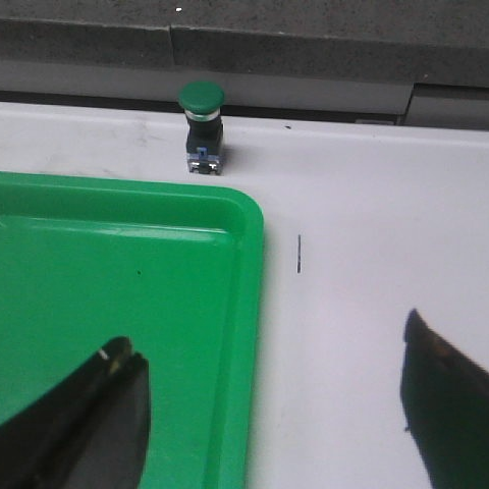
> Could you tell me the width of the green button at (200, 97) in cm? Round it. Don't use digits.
four centimetres
